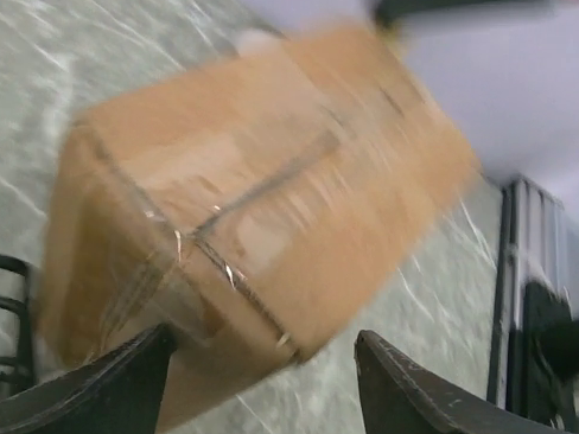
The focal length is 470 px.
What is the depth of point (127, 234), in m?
0.141
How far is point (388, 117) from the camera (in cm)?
21.0
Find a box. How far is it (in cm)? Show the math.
Pixel: (240, 198)
Endpoints: (172, 78), (312, 354)
Size in the image = √((312 − 172)² + (354 − 78)²) = 309 px
Real size ≈ 11.0 cm
Distance from the camera = focal length × real size / size in the image = 470 × 11.0 / 309 = 16.7 cm
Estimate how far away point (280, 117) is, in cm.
17.9
